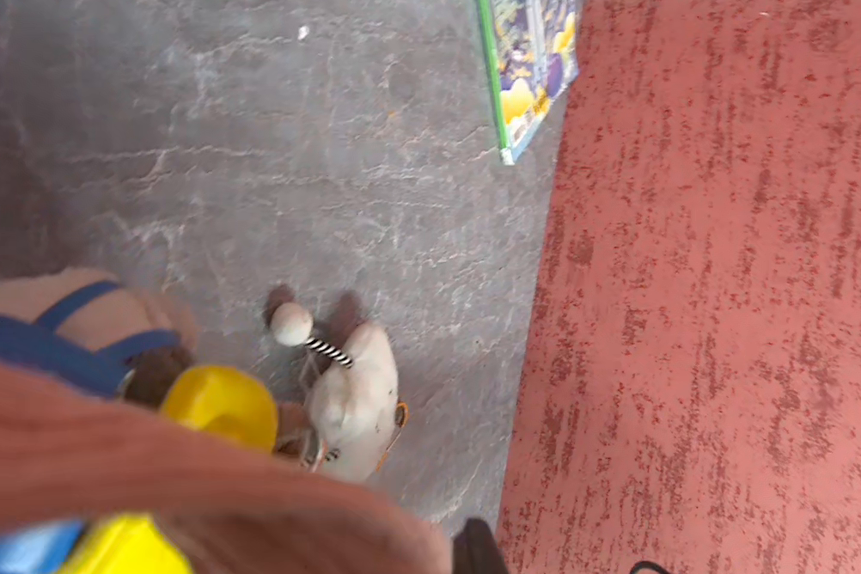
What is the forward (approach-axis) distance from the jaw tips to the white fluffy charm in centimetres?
About 18.8 cm.
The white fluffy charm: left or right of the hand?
Left.
